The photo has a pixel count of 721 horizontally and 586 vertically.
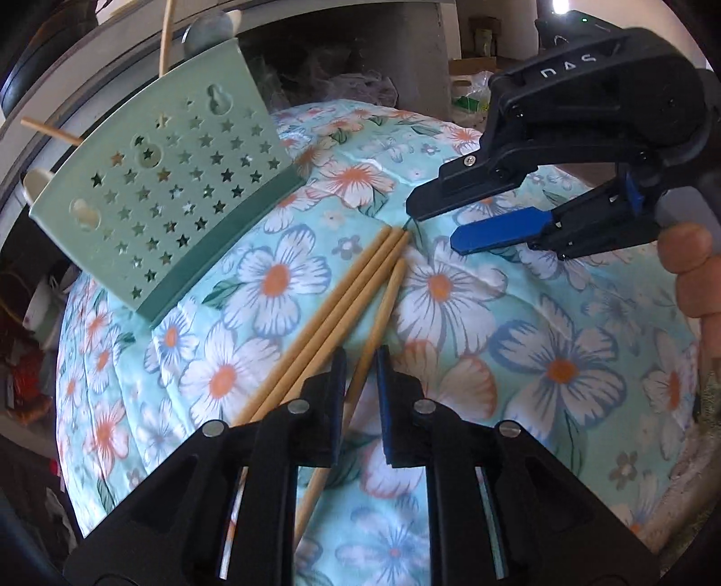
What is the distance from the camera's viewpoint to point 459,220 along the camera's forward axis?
0.527 feet

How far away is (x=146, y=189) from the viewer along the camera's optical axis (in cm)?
13.0

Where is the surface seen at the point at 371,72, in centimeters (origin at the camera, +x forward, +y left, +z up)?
(52.7, -2.1, 52.4)

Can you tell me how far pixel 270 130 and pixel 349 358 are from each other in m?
0.17

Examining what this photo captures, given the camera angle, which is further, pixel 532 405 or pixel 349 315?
pixel 349 315

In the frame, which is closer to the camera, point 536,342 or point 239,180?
point 536,342

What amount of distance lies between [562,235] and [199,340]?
21.1cm

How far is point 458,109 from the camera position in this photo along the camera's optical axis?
67.7cm

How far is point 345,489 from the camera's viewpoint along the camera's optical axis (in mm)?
91

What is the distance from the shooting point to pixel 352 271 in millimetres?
146

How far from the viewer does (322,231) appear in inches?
6.57

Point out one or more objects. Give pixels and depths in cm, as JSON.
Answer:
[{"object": "green star-pierced utensil holder", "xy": [180, 189], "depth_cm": 15.1}, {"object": "floral tablecloth", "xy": [563, 361], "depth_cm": 9.9}]

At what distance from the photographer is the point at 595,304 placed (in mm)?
112

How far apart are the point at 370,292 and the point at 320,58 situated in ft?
2.14

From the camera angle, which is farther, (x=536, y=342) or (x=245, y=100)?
(x=245, y=100)

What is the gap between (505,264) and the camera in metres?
0.14

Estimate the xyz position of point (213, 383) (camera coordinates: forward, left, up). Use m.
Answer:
(0.126, 0.079, -0.052)

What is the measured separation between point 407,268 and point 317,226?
0.06 m
